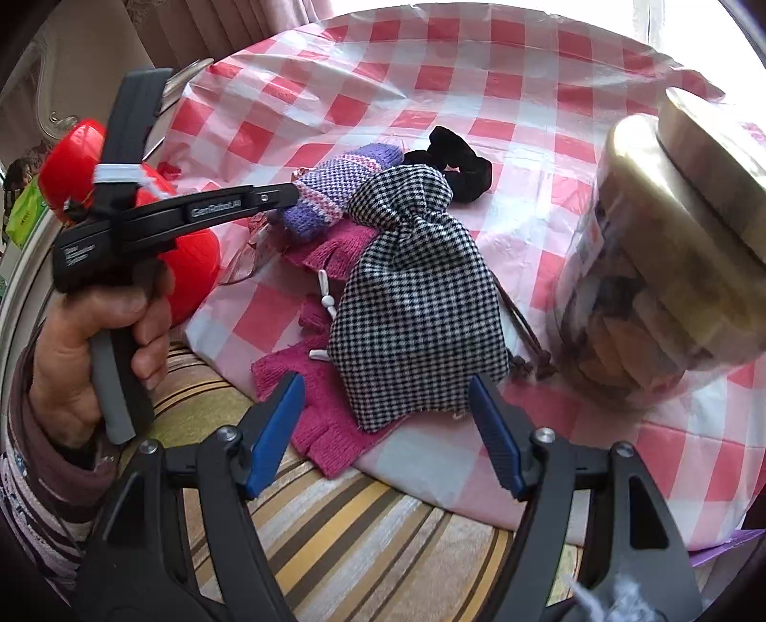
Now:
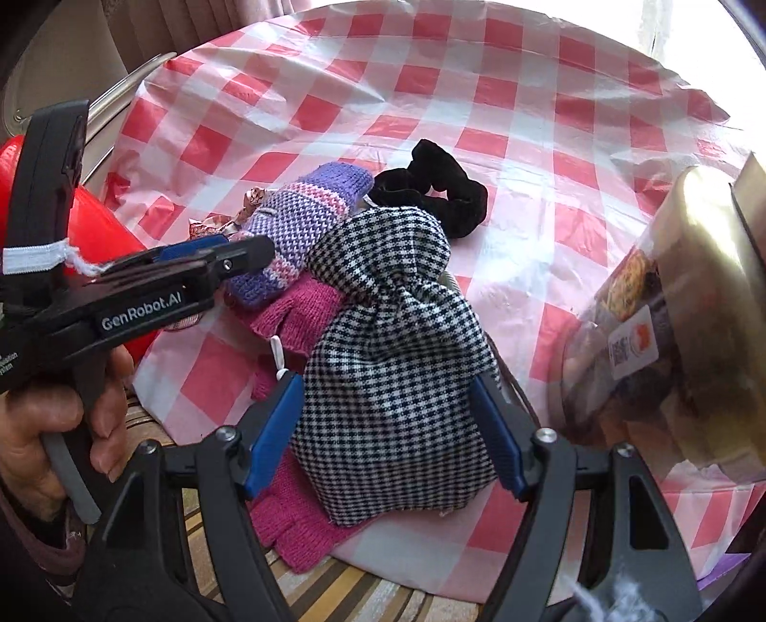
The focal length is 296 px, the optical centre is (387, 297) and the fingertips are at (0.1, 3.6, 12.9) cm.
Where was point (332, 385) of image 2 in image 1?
[367, 290]
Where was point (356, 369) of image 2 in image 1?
[384, 275]
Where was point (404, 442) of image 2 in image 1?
[420, 334]
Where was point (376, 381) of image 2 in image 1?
[399, 283]
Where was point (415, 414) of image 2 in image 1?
[429, 310]
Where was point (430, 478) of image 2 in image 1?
[443, 374]
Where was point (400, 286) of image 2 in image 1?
[414, 215]
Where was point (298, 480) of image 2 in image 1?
[332, 384]
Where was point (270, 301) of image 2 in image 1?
[319, 237]
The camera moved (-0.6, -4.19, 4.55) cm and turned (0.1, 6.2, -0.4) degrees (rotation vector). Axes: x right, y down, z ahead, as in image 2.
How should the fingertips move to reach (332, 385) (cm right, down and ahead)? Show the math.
Same point in image 1: (367, 290)
Lens distortion: small
Without the rotation = (367, 290) rotated by (-0.1, -6.2, 0.4) degrees = (335, 290)
Shift in y = 290 − 385 = -95 px
Pixels from centre = 290 − 297 = -7 px
Depth = (focal length × move down − pixels from centre × move ahead) / shift = (296 × (-4.19) − (-7) × 4.55) / (-95) = (-1240.24 − (-31.85)) / (-95) = -1208.39 / (-95) = 12.7 cm
Right of the camera ≈ -2.5 cm
Down from the camera ≈ 4.0 cm
From the fingertips = (right, down, depth) − fingertips = (-2.5, 4.0, 12.7) − (0.1, 3.6, 12.9) = (-2.6, 0.4, -0.2) cm
If I closed now, would that point be between the fingertips? maybe
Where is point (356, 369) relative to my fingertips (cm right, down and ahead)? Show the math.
Same point in image 1: (384, 275)
Lens distortion: small
Without the rotation = (384, 275) rotated by (-0.1, -6.2, 0.4) degrees = (352, 275)
Shift in y = 275 − 369 = -94 px
Pixels from centre = 275 − 297 = -22 px
Depth = (focal length × move down − pixels from centre × move ahead) / shift = (296 × (-4.19) − (-22) × 4.55) / (-94) = (-1240.24 − (-100.1)) / (-94) = -1140.14 / (-94) = 12.1 cm
Right of the camera = (x − centre x) × depth / focal length = (356 − 387) × 12.1 / 296 = -1.3 cm
Down from the camera = (y − centre y) × depth / focal length = (369 − 297) × 12.1 / 296 = 2.9 cm
From the fingertips = (right, down, depth) − fingertips = (-1.3, 2.9, 12.1) − (0.1, 3.6, 12.9) = (-1.4, -0.7, -0.8) cm
If I closed now, would that point be between the fingertips? yes
